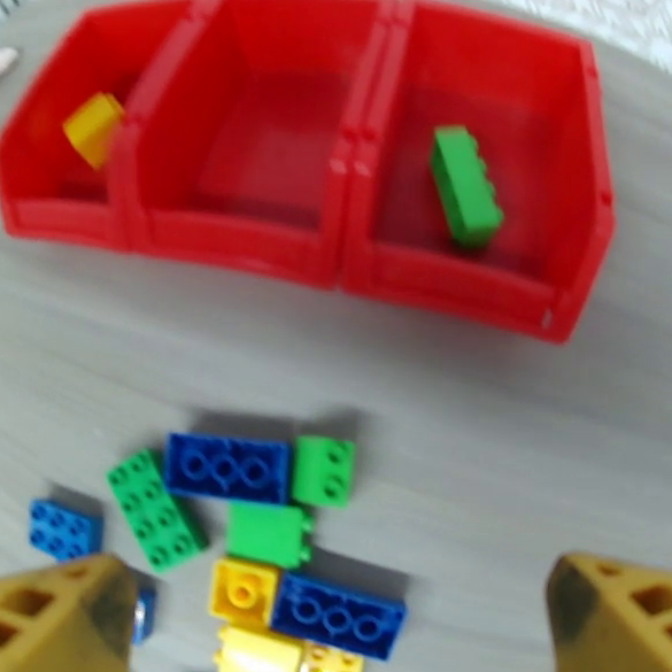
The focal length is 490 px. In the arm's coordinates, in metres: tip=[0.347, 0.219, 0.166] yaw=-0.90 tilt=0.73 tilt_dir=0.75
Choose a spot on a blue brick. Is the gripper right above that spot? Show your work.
Blue brick: at (314, 609)
Going straight down, the gripper lands at: (375, 518)
Gap right in the picture ≈ -0.032 m
Gap up in the picture ≈ -0.048 m
Picture right, in the arm's axes = (cos(yaw), sin(yaw)) = (cos(-0.90), sin(-0.90)) = (0.622, -0.783)
Picture up, in the arm's axes = (-sin(yaw), cos(yaw)) = (0.783, 0.622)
Move = gap right × picture right + gap up × picture up = -0.032 × (0.622, -0.783) + (-0.048) × (0.783, 0.622) = (-0.057, -0.005) m
New position = tip + move = (0.347, 0.219) + (-0.057, -0.005) = (0.290, 0.214) m
Length of the move = √((-0.057)² + (-0.005)²) = 0.057 m
Lined up (within 0.02 m)? 0.057 ≥ 0.02, so no
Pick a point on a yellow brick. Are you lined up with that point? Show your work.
Yellow brick: at (90, 126)
Going straight down, the gripper lands at: (375, 518)
Gap right in the picture ≈ -0.187 m
Gap up in the picture ≈ 0.243 m
Picture right, in the arm's axes = (cos(yaw), sin(yaw)) = (cos(-0.90), sin(-0.90)) = (0.622, -0.783)
Picture up, in the arm's axes = (-sin(yaw), cos(yaw)) = (0.783, 0.622)
Move = gap right × picture right + gap up × picture up = -0.187 × (0.622, -0.783) + 0.243 × (0.783, 0.622) = (0.074, 0.298) m
New position = tip + move = (0.347, 0.219) + (0.074, 0.298) = (0.421, 0.517) m
Length of the move = √(0.074² + 0.298²) = 0.307 m
Lined up (within 0.02 m)? 0.307 ≥ 0.02, so no
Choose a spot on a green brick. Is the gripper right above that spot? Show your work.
Green brick: at (170, 537)
Going straight down, the gripper lands at: (375, 518)
Gap right in the picture ≈ -0.106 m
Gap up in the picture ≈ -0.013 m
Picture right, in the arm's axes = (cos(yaw), sin(yaw)) = (cos(-0.90), sin(-0.90)) = (0.622, -0.783)
Picture up, in the arm's axes = (-sin(yaw), cos(yaw)) = (0.783, 0.622)
Move = gap right × picture right + gap up × picture up = -0.106 × (0.622, -0.783) + (-0.013) × (0.783, 0.622) = (-0.076, 0.075) m
New position = tip + move = (0.347, 0.219) + (-0.076, 0.075) = (0.271, 0.294) m
Length of the move = √((-0.076)² + 0.075²) = 0.107 m
Lined up (within 0.02 m)? 0.107 ≥ 0.02, so no
